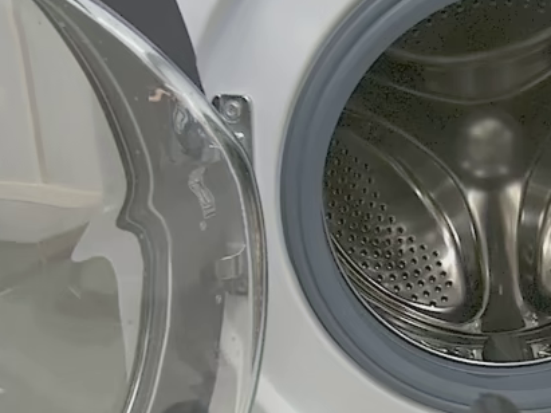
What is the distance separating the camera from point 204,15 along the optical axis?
42.1 centimetres

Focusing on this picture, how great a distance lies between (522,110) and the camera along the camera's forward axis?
0.679 meters

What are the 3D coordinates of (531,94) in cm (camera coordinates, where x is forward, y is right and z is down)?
(66.3, 25.7, -11.2)

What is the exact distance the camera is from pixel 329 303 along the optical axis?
473 millimetres

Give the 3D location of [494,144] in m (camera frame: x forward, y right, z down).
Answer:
(0.702, 0.233, -0.066)

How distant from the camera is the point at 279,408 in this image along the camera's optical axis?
19.53 inches

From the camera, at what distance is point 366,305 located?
0.485m

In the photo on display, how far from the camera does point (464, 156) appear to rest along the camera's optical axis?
71.3cm

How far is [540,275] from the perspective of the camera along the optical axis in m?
0.692

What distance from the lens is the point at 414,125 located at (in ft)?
2.257

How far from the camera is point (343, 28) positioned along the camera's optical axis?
0.420m
